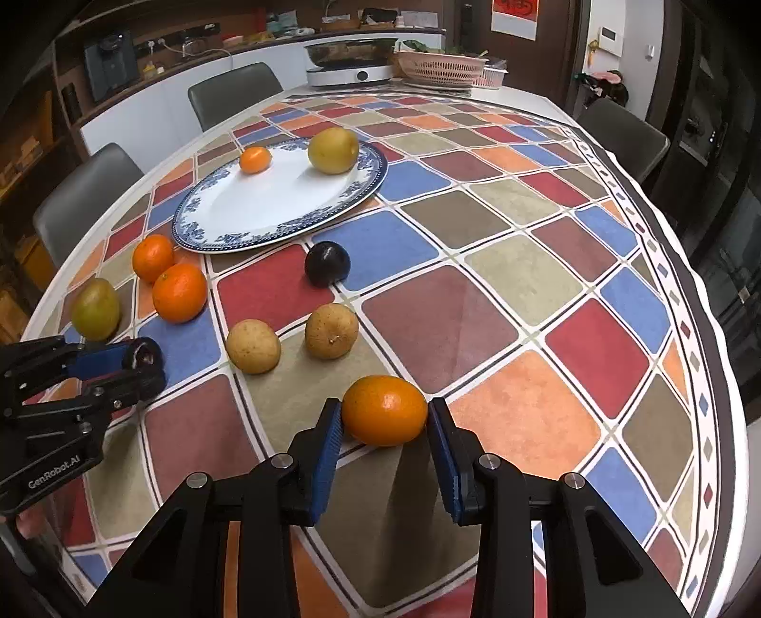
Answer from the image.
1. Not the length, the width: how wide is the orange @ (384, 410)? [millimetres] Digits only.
34
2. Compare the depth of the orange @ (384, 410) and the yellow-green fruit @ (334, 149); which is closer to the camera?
orange
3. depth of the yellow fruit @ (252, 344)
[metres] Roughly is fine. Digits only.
0.13
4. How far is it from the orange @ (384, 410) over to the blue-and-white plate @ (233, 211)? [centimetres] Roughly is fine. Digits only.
23
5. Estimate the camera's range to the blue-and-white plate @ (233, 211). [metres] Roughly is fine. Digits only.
0.23
